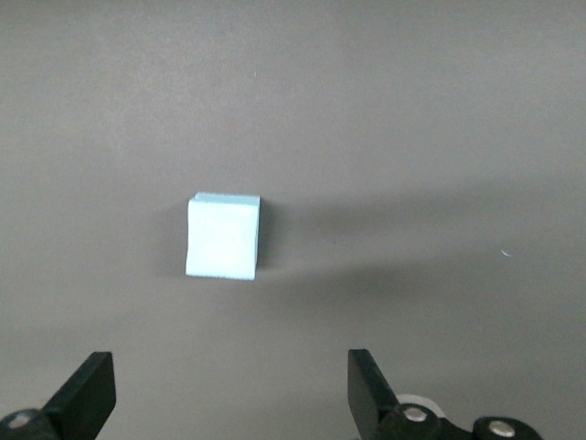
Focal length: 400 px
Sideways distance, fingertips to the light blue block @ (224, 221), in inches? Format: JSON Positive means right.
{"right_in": -0.7}
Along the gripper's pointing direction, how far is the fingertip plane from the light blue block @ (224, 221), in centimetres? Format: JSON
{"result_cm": 16.6}
